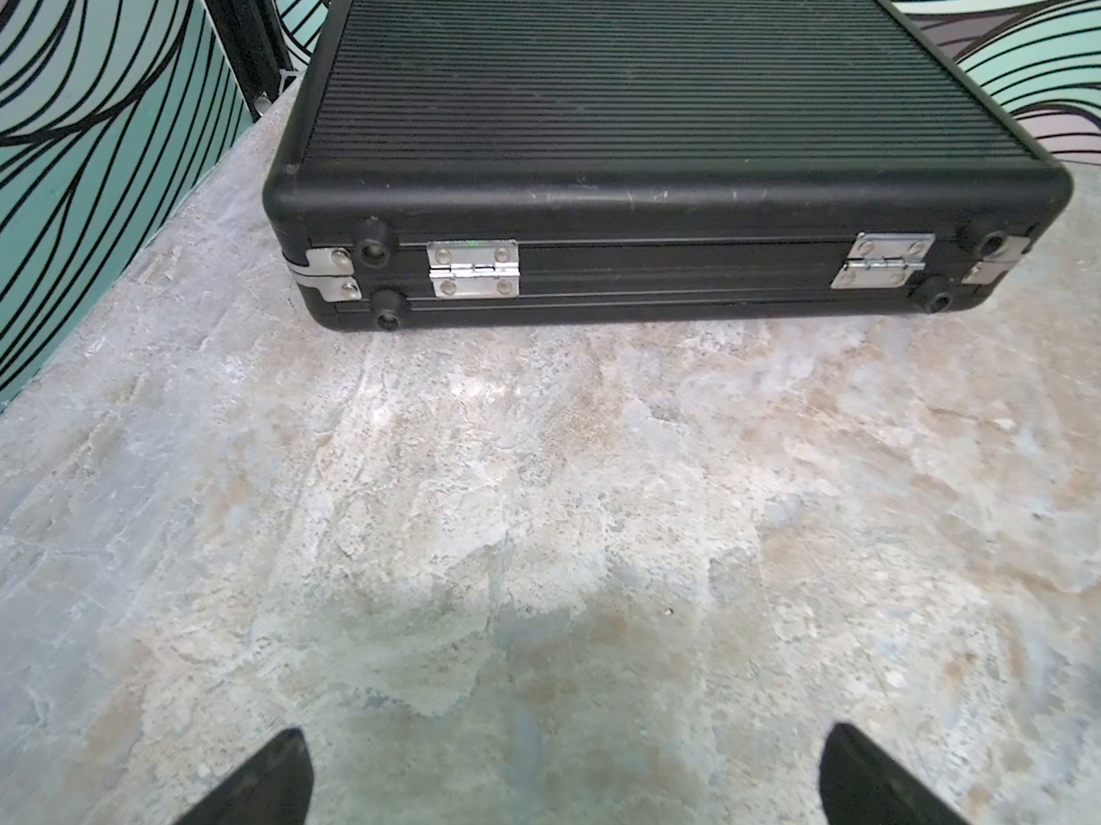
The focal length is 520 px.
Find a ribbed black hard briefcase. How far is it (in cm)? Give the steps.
Pixel: (563, 148)
Edges: (279, 151), (1044, 151)
Size in pixels = 1044 - 279 = 765 px
Actual size ~ 28.8 cm
Depth = focal length * actual size / size in pixels = 520 * 28.8 / 765 = 19.6 cm
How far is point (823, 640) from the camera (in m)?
0.165
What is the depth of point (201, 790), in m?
0.140
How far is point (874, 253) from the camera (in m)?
0.201
